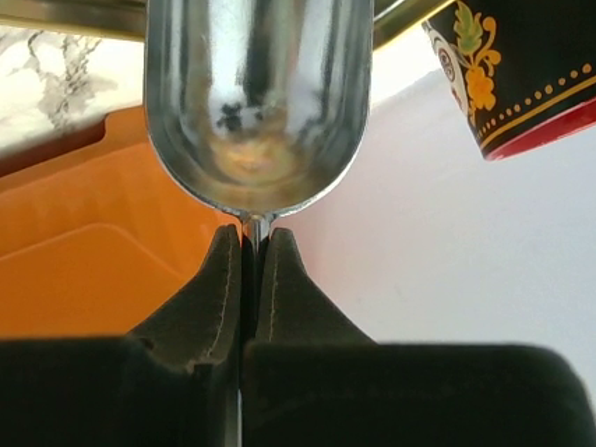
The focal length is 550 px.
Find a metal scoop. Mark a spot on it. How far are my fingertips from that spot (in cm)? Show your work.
Where the fingertips would meet: pixel (260, 239), depth ≈ 14.9 cm
Metal scoop: pixel (258, 37), depth ≈ 11.2 cm
Forward = object depth − fingertip depth = 11.2 − 14.9 = -3.7 cm
Right of the fingertips ≈ 0.1 cm
Down from the fingertips ≈ -4.6 cm
Straight-line distance = √(forward² + right² + down²) = √((-3.7)² + 0.1² + (-4.6)²) = 5.9 cm
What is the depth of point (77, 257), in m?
0.289
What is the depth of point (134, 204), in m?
0.299
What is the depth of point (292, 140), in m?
0.119
